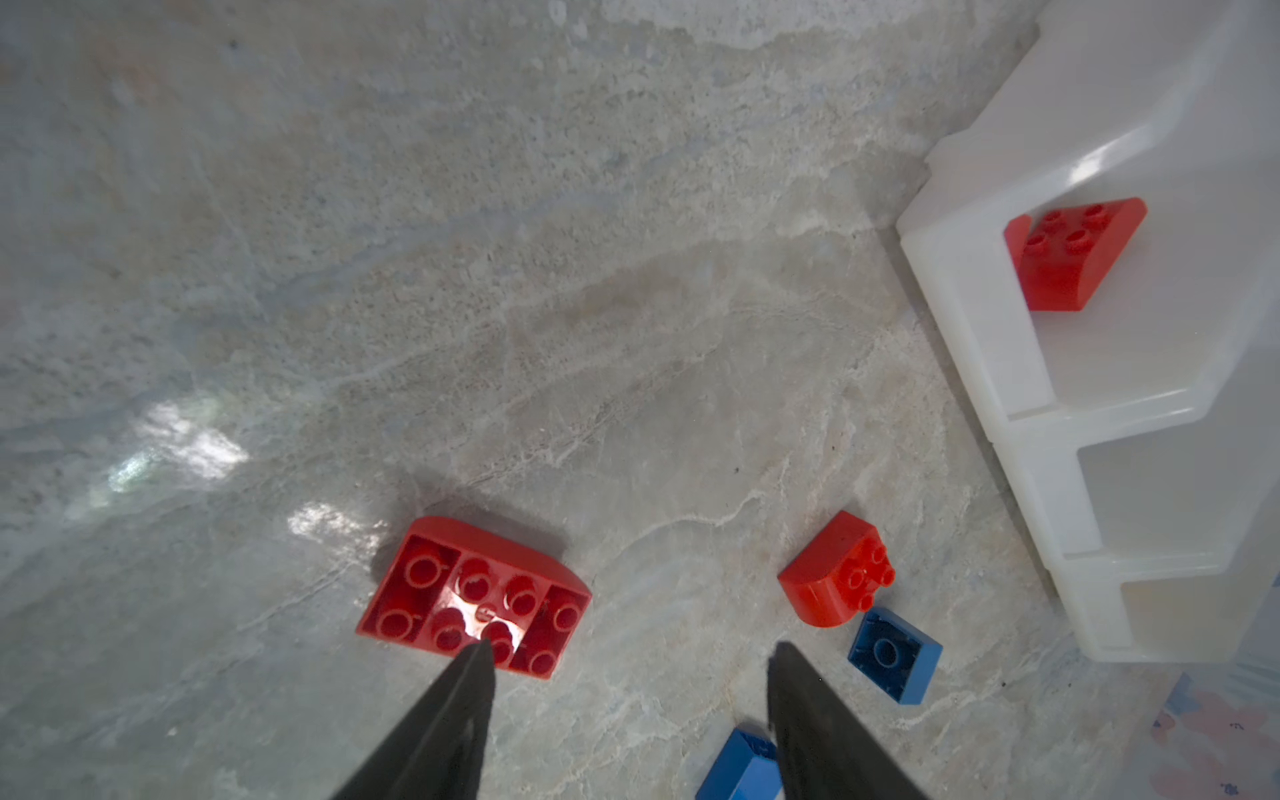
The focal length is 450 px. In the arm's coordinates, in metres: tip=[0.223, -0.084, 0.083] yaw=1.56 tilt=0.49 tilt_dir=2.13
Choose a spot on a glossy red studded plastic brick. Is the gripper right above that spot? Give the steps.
Glossy red studded plastic brick: pixel (469, 587)
Where the gripper would land: (539, 519)
Offset right in the picture ≈ -0.026 m
Offset up in the picture ≈ -0.008 m
Picture right, in the arm's axes = (cos(yaw), sin(yaw)) = (cos(1.56), sin(1.56)) = (0.011, 1.000)
Picture up, in the arm's axes = (-sin(yaw), cos(yaw)) = (-1.000, 0.011)
Move = offset right * picture right + offset up * picture up = -0.026 * (0.011, 1.000) + (-0.008) * (-1.000, 0.011) = (0.008, -0.026) m
Target = tip + move = (0.223, -0.084) + (0.008, -0.026) = (0.231, -0.110) m
Distance to move = sqrt(0.008^2 + (-0.026)^2) = 0.027 m
Lined up (within 0.02 m)? 0.027 >= 0.02, so no
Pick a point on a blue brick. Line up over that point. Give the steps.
Blue brick: pixel (895, 654)
Where the gripper would land: (539, 519)
Offset right in the picture ≈ 0.183 m
Offset up in the picture ≈ -0.100 m
Picture right, in the arm's axes = (cos(yaw), sin(yaw)) = (cos(1.56), sin(1.56)) = (0.011, 1.000)
Picture up, in the arm's axes = (-sin(yaw), cos(yaw)) = (-1.000, 0.011)
Move = offset right * picture right + offset up * picture up = 0.183 * (0.011, 1.000) + (-0.100) * (-1.000, 0.011) = (0.102, 0.182) m
Target = tip + move = (0.223, -0.084) + (0.102, 0.182) = (0.325, 0.098) m
Distance to move = sqrt(0.102^2 + 0.182^2) = 0.209 m
Lined up to begin with (within 0.02 m)? 0.209 >= 0.02, so no
